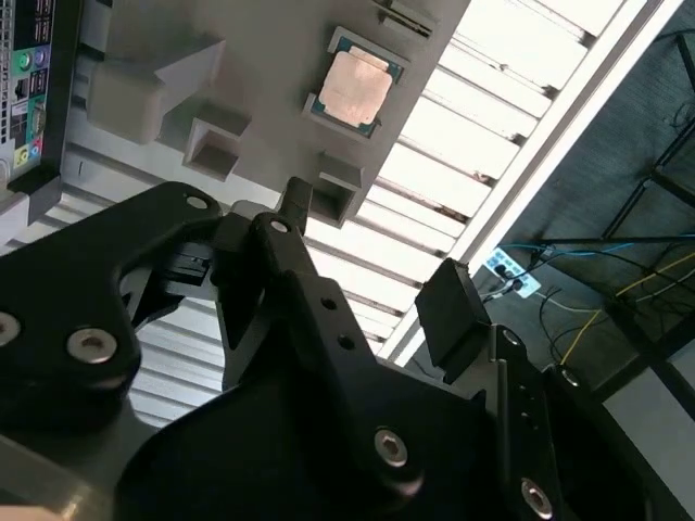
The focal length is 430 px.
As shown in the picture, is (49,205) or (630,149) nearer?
(49,205)

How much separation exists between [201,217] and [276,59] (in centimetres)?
24.2

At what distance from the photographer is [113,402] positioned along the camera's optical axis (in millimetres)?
59

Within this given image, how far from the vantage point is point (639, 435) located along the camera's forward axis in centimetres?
154.0

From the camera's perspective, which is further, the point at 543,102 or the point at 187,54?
the point at 543,102

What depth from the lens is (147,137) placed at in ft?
0.65

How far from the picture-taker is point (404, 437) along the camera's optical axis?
6.5 cm

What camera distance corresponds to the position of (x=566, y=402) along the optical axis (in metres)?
0.10

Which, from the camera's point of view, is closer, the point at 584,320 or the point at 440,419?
the point at 440,419

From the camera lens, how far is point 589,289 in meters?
1.41

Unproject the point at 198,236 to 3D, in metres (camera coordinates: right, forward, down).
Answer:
(-0.035, 0.101, -0.005)

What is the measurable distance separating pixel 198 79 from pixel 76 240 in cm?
23.3

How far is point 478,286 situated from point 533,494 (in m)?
1.44

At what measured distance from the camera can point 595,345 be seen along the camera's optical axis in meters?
1.59

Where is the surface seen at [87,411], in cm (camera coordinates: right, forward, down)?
(-3.5, 5.7, 2.1)

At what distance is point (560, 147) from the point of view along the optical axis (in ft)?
1.12
